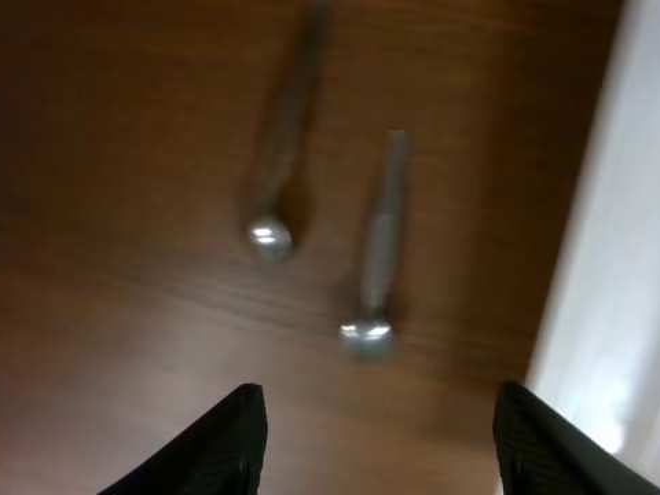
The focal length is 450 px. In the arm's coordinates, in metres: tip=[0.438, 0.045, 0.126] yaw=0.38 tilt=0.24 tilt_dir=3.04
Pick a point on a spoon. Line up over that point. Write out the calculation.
Spoon: pixel (270, 238)
Where the gripper would land: (439, 227)
Offset right in the picture ~ -0.089 m
Offset up in the picture ~ -0.012 m
Picture right, in the arm's axes = (cos(yaw), sin(yaw)) = (cos(0.38), sin(0.38)) = (0.929, 0.371)
Picture up, in the arm's axes = (-sin(yaw), cos(yaw)) = (-0.371, 0.929)
Move = offset right * picture right + offset up * picture up = -0.089 * (0.929, 0.371) + (-0.012) * (-0.371, 0.929) = (-0.078, -0.044) m
New position = tip + move = (0.438, 0.045) + (-0.078, -0.044) = (0.360, 0.001) m
Distance to move = sqrt((-0.078)**2 + (-0.044)**2) = 0.090 m
Lined up before moving (within 0.02 m)? 0.090 >= 0.02, so no
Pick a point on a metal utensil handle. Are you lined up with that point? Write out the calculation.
Metal utensil handle: pixel (384, 235)
Where the gripper would land: (439, 227)
Offset right in the picture ~ -0.027 m
Offset up in the picture ~ -0.006 m
Picture right, in the arm's axes = (cos(yaw), sin(yaw)) = (cos(0.38), sin(0.38)) = (0.929, 0.371)
Picture up, in the arm's axes = (-sin(yaw), cos(yaw)) = (-0.371, 0.929)
Move = offset right * picture right + offset up * picture up = -0.027 * (0.929, 0.371) + (-0.006) * (-0.371, 0.929) = (-0.023, -0.016) m
New position = tip + move = (0.438, 0.045) + (-0.023, -0.016) = (0.415, 0.029) m
Distance to move = sqrt((-0.023)**2 + (-0.016)**2) = 0.028 m
Lined up (within 0.02 m)? 0.028 >= 0.02, so no
